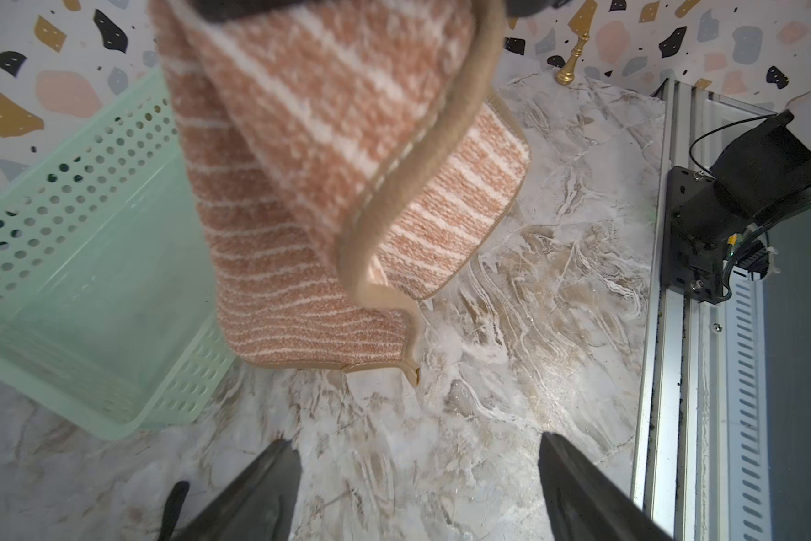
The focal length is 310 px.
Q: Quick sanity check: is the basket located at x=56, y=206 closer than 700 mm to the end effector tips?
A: Yes
